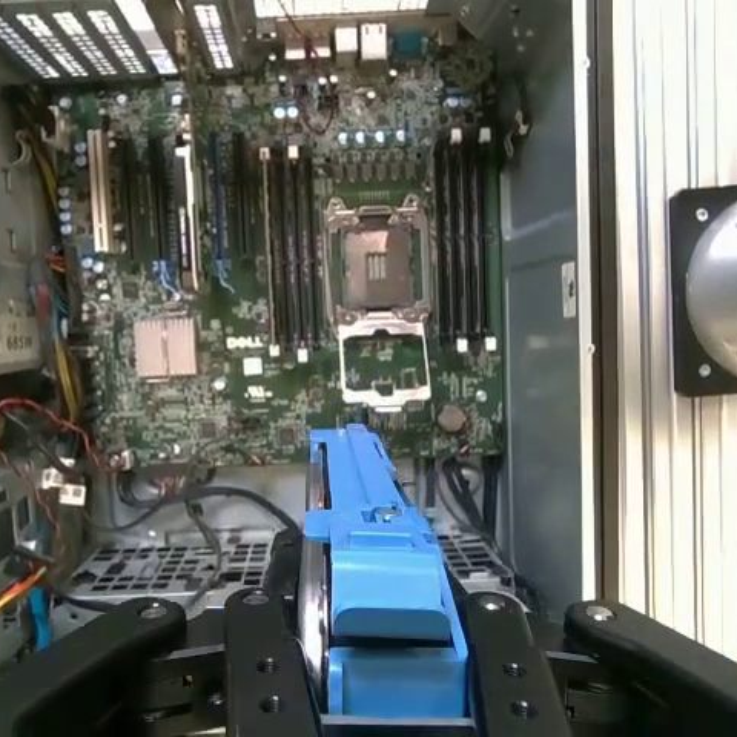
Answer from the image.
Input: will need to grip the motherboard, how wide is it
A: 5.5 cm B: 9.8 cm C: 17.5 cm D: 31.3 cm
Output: D: 31.3 cm
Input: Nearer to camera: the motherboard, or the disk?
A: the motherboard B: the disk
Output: B: the disk
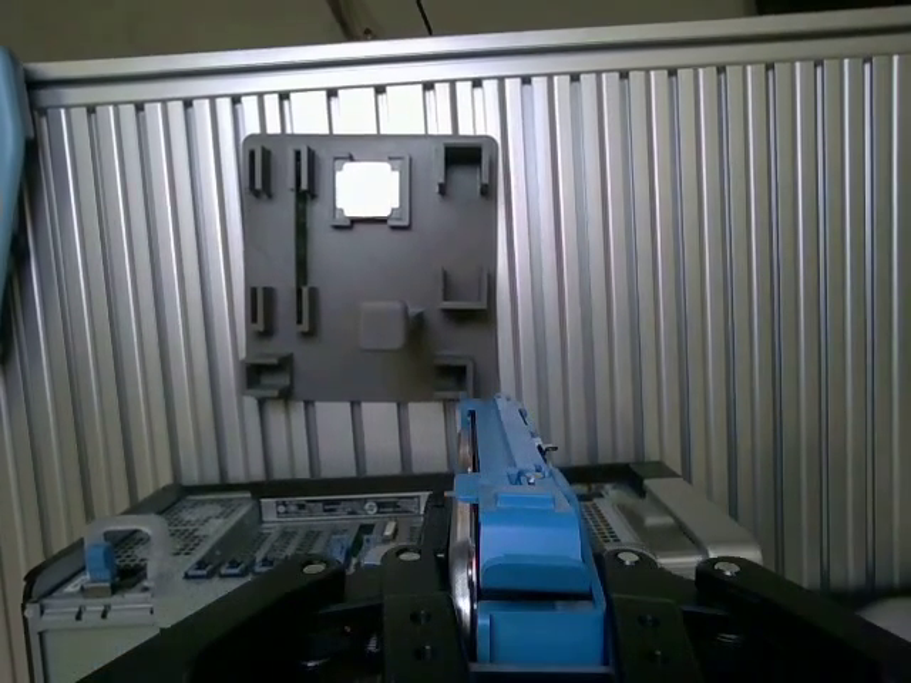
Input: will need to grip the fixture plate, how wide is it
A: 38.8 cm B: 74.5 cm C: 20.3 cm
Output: C: 20.3 cm
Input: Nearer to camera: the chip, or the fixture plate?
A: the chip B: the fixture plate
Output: B: the fixture plate
